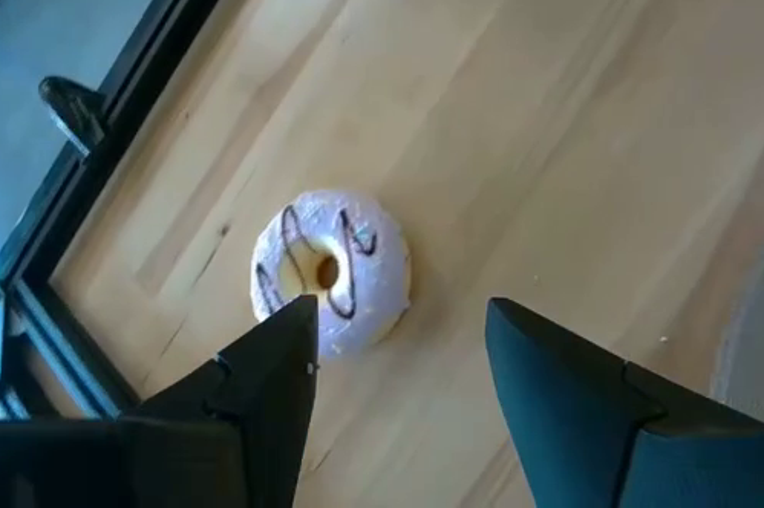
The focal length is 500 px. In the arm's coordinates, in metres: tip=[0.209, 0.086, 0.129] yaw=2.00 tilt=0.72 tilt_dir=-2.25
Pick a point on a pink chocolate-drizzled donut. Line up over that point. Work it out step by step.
Pink chocolate-drizzled donut: at (329, 270)
Going straight down, the gripper lands at: (497, 353)
Gap right in the picture ≈ -0.078 m
Gap up in the picture ≈ 0.042 m
Picture right, in the arm's axes = (cos(yaw), sin(yaw)) = (cos(2.00), sin(2.00)) = (-0.416, 0.909)
Picture up, in the arm's axes = (-sin(yaw), cos(yaw)) = (-0.909, -0.416)
Move = gap right × picture right + gap up × picture up = -0.078 × (-0.416, 0.909) + 0.042 × (-0.909, -0.416) = (-0.006, -0.088) m
Target = tip + move = (0.209, 0.086) + (-0.006, -0.088) = (0.203, -0.002) m
Length of the move = √((-0.006)² + (-0.088)²) = 0.088 m
Lined up before the move (within 0.02 m)? 0.088 ≥ 0.02, so no
